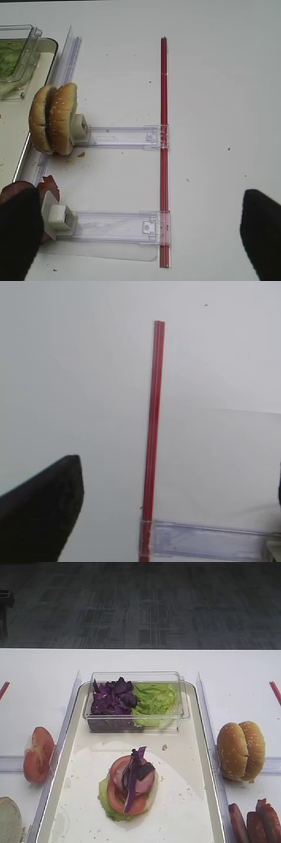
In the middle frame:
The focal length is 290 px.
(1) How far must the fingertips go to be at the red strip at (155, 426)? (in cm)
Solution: Approx. 18.3 cm.
